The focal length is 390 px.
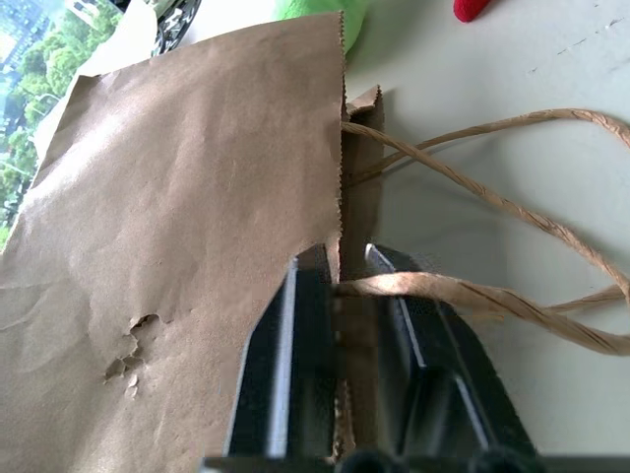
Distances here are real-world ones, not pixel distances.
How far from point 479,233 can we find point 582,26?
0.087 m

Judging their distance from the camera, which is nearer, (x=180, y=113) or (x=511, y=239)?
(x=511, y=239)

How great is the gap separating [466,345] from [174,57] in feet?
0.621

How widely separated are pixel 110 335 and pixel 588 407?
14.5 cm

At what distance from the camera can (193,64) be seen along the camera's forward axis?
0.178 meters

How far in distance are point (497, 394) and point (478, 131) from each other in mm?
115

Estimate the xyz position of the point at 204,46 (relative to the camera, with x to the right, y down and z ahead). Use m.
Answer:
(-0.053, -0.091, 0.182)

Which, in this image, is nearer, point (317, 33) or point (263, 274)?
point (263, 274)

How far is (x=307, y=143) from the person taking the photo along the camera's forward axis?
140mm

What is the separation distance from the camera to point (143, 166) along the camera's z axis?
0.528 feet

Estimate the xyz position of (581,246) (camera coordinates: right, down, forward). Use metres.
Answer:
(0.076, 0.002, 0.111)

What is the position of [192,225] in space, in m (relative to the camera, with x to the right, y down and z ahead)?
(-0.045, -0.005, 0.140)

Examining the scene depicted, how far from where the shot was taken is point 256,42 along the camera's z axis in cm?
16.6

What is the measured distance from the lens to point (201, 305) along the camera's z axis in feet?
0.416

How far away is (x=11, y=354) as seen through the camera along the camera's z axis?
14.3 cm

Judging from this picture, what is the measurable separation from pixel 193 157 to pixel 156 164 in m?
0.019

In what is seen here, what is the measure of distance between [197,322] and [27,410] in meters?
0.069

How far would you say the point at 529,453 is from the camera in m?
0.056

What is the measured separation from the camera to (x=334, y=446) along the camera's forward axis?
7.0 centimetres

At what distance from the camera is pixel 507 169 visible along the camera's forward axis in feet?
0.451
